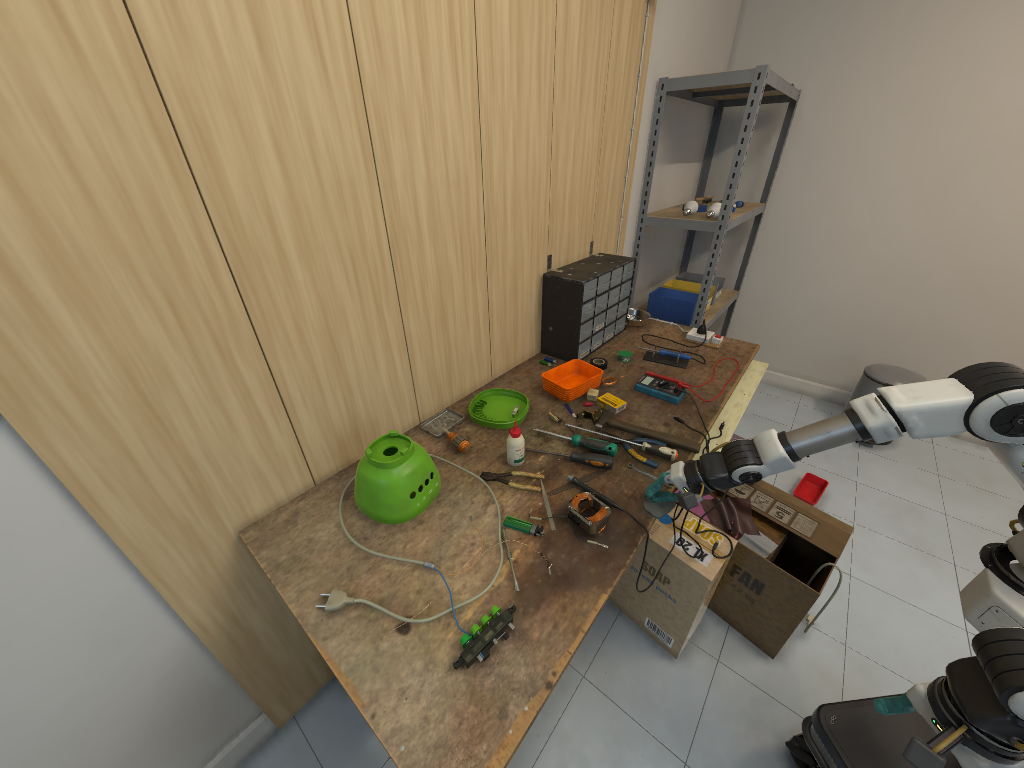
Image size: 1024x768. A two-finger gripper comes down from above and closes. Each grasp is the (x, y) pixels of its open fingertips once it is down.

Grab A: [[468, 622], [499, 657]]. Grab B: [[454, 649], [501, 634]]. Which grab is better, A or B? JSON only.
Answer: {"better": "A", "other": "finger_hits_object"}

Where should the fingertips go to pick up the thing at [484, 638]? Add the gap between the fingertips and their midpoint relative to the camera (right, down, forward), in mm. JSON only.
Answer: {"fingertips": [[473, 614], [503, 655]], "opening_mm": 77, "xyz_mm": [-38, 391, 590]}

